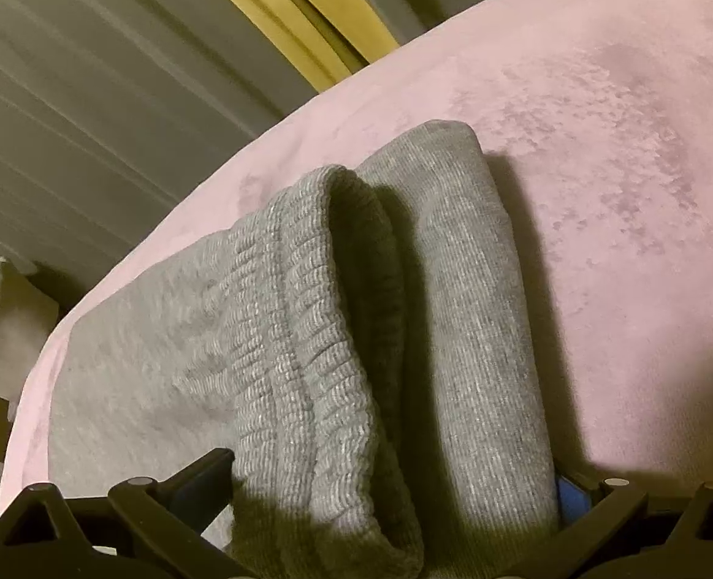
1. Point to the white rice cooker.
Can't see any white rice cooker
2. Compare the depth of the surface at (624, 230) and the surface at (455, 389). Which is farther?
The surface at (624, 230)
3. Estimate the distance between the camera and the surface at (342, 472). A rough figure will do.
10 cm
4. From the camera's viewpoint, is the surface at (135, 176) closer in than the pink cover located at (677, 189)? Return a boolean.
False
